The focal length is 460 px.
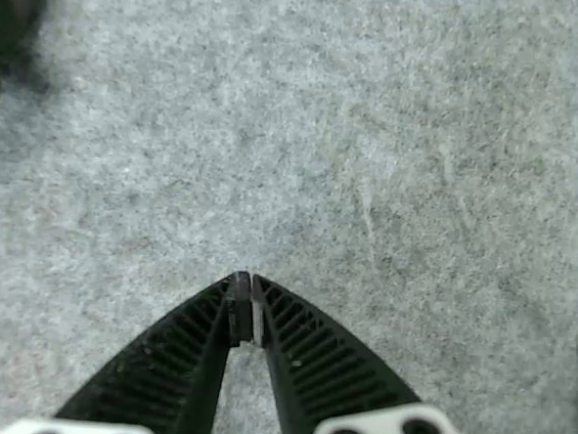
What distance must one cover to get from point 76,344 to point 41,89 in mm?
83

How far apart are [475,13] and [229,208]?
0.347 ft

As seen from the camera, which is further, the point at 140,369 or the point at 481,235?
the point at 481,235

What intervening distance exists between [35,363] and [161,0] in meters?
0.125

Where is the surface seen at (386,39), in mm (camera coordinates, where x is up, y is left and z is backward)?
(60, -33, -158)

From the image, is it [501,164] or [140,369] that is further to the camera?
[501,164]

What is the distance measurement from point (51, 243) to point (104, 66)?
60 mm

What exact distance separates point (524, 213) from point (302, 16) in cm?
10.0

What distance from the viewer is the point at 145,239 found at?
15.2cm

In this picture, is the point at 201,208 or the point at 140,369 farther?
the point at 201,208

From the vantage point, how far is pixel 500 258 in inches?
6.40

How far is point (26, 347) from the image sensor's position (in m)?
0.148

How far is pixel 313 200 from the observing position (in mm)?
157

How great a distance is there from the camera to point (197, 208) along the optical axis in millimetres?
153

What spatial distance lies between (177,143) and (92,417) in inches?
3.71

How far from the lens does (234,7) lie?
15.3 cm

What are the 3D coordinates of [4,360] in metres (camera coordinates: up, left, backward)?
(-0.046, 0.091, -0.147)

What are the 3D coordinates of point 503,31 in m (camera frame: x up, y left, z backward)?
(0.063, -0.073, -0.161)

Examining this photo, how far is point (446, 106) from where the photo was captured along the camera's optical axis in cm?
16.0

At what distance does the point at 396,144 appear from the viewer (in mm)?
159

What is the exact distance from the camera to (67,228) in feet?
0.490
